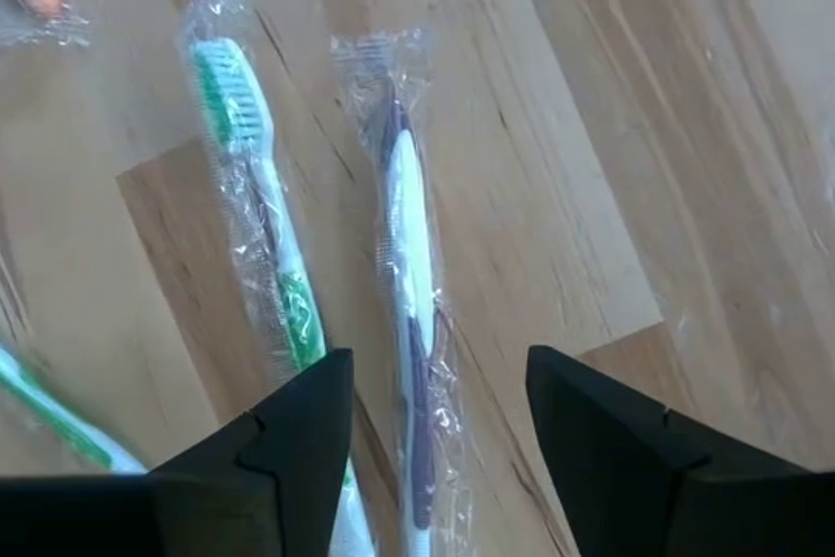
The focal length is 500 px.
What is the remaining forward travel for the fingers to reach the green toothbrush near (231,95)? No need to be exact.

Approximately 5 centimeters

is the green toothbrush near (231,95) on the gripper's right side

No

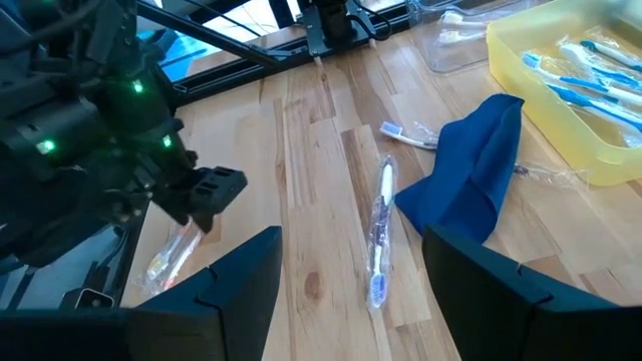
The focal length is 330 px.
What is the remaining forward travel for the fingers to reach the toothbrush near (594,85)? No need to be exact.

Approximately 30 centimeters

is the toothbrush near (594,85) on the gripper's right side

Yes

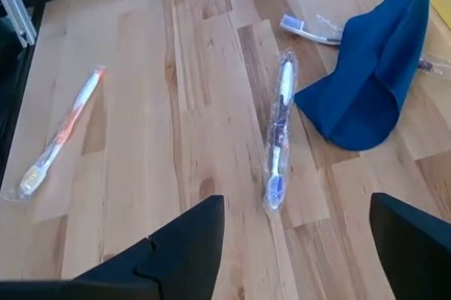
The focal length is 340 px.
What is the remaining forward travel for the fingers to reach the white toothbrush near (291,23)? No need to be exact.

Approximately 35 centimeters

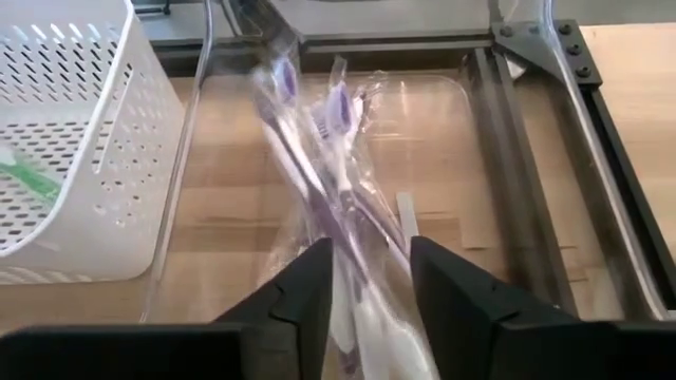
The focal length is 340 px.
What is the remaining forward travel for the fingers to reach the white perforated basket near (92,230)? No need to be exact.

Approximately 3 centimeters

